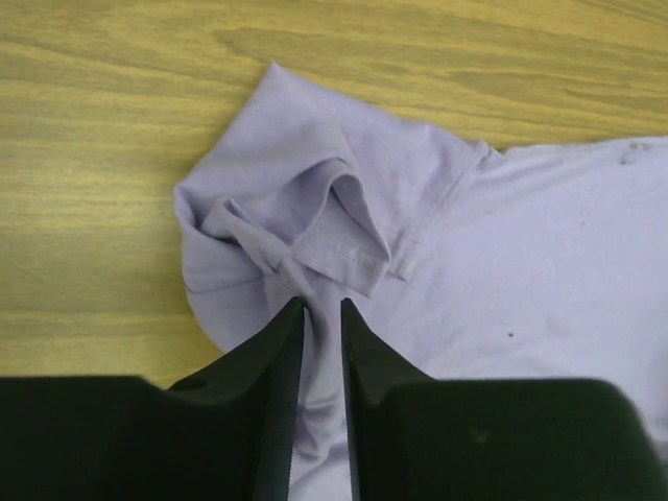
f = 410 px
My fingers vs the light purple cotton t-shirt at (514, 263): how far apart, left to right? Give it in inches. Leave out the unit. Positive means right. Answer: +4.3
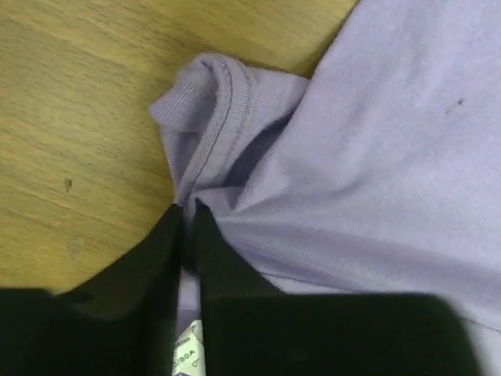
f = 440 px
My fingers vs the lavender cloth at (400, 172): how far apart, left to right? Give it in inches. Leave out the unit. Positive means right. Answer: +3.0
